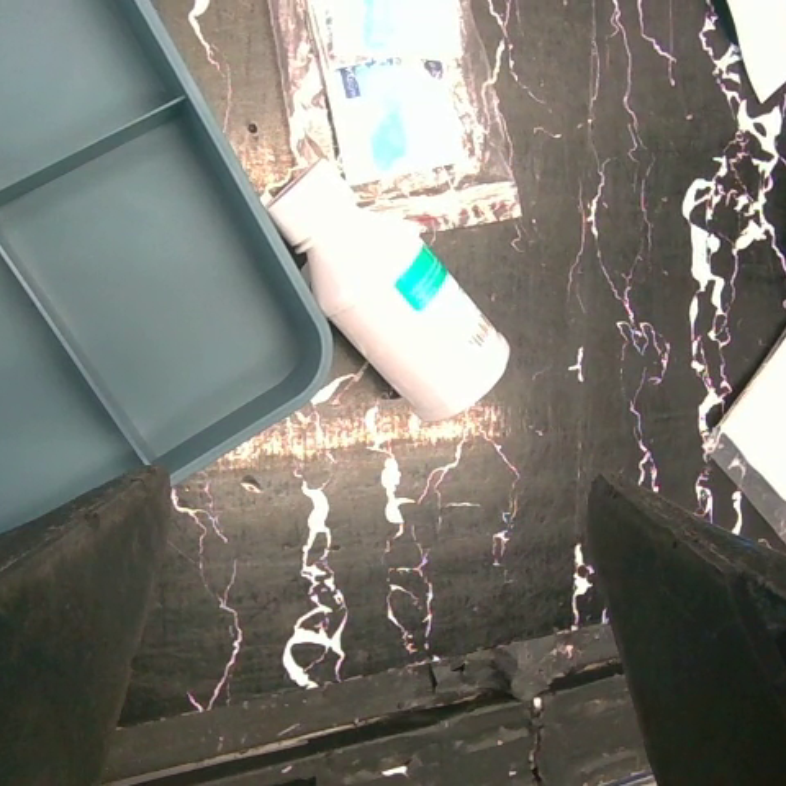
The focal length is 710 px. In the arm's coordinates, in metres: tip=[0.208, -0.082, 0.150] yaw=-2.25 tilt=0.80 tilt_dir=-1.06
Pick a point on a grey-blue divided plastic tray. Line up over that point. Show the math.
Grey-blue divided plastic tray: pixel (15, 320)
Spot straight below the gripper: (266, 404)
Gap right in the image ~ -0.081 m
Gap up in the image ~ 0.031 m
Image right, in the arm's axes = (cos(yaw), sin(yaw)) = (cos(-2.25), sin(-2.25)) = (-0.628, -0.778)
Image up, in the arm's axes = (-sin(yaw), cos(yaw)) = (0.778, -0.628)
Move = gap right * image right + gap up * image up = -0.081 * (-0.628, -0.778) + 0.031 * (0.778, -0.628) = (0.075, 0.044) m
New position = tip + move = (0.208, -0.082) + (0.075, 0.044) = (0.283, -0.038) m
Distance to move = sqrt(0.075**2 + 0.044**2) = 0.087 m
Lined up already (within 0.02 m)? 0.087 >= 0.02, so no
